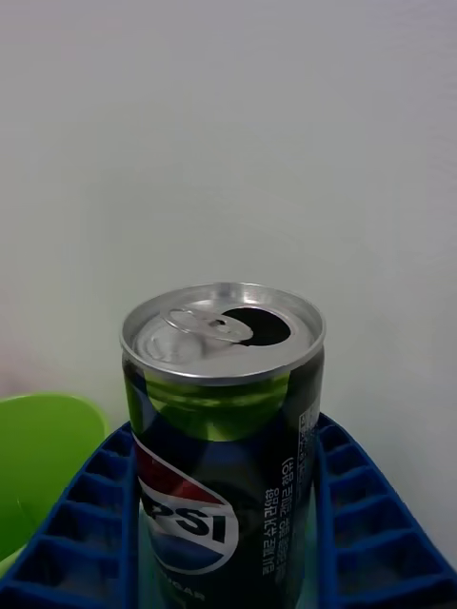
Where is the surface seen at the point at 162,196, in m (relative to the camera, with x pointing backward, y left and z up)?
(-0.267, 0.044, 0.079)

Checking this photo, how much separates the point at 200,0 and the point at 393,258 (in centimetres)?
19.0

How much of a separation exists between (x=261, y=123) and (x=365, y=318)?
0.452 ft

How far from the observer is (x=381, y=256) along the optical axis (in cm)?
22.5

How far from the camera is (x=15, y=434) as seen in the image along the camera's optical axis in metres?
0.322

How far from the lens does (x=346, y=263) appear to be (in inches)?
9.22

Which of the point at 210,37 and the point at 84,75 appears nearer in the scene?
the point at 210,37

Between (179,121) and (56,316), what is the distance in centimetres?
22.2

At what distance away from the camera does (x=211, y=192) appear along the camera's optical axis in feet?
0.826

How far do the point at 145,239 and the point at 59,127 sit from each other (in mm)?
107

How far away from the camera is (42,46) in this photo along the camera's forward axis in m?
0.264

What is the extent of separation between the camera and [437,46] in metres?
0.185

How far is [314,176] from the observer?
225 millimetres

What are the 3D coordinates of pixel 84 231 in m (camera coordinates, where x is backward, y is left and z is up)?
(-0.306, 0.115, 0.062)

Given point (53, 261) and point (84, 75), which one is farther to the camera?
point (53, 261)

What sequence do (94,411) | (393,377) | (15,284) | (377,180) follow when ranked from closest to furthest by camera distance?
(377,180) → (393,377) → (94,411) → (15,284)

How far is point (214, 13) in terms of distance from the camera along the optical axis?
0.708 ft

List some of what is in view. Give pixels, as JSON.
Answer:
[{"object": "can", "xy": [223, 428]}]
